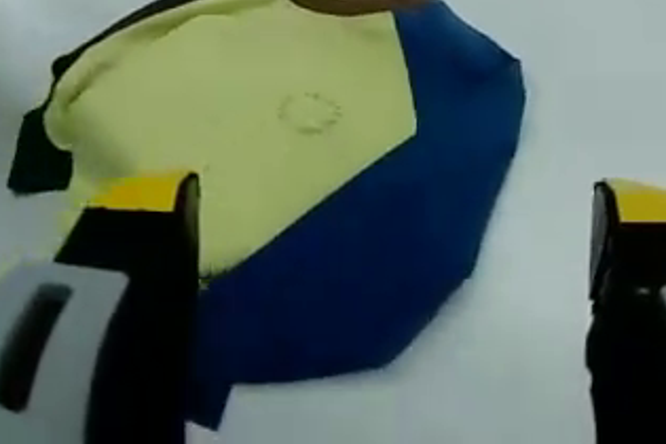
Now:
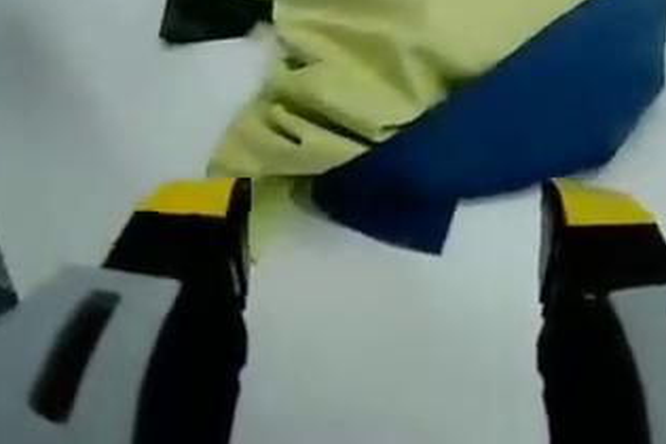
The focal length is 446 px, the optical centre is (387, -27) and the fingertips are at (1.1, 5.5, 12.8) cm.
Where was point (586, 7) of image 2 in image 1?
[395, 156]
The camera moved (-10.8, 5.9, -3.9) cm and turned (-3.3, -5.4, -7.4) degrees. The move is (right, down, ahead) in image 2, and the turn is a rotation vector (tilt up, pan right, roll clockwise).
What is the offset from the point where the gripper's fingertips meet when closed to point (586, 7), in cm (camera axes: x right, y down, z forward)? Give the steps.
Same point in image 1: (395, 156)
Lens distortion: too large to triangulate
Depth ≈ 23.6 cm
Right of the camera ≈ 11.4 cm
Down from the camera ≈ 1.9 cm
Offset = (right, down, depth) - fingertips = (11.4, 1.9, 23.6) - (1.1, 5.5, 12.8) = (10.3, -3.6, 10.8) cm
Would closing now pinch that exact spot? no
